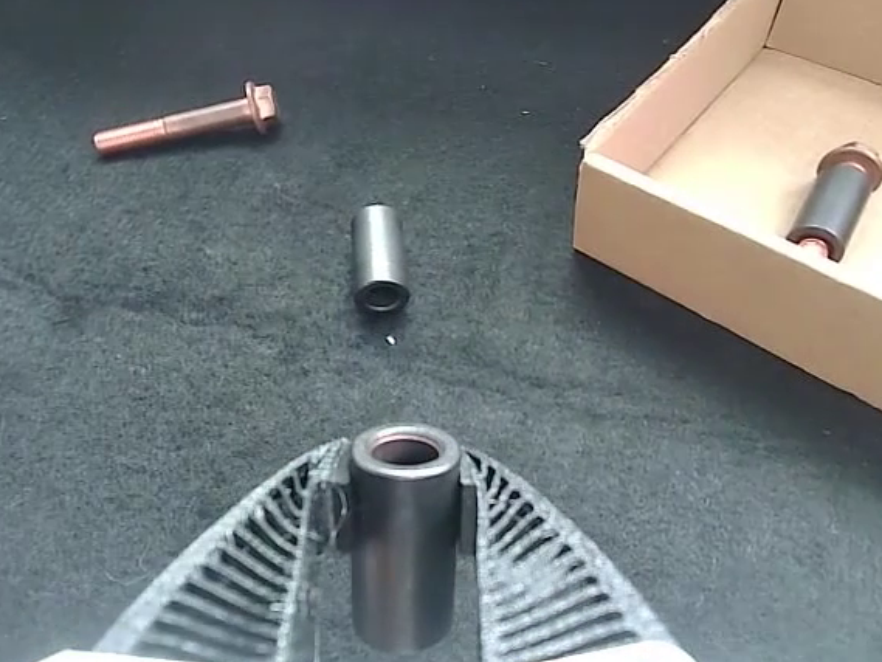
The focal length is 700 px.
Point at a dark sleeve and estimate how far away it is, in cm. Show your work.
Pixel: (403, 552)
Endpoints: (389, 651), (409, 425)
Size in the image = sqrt((409 - 389)**2 + (651 - 425)**2) = 227 px
True size ~ 4.2 cm
Depth = focal length * true size / size in the image = 700 * 4.2 / 227 = 13.0 cm
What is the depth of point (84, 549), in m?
0.20
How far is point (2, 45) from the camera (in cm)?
36.4
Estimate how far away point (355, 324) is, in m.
0.24
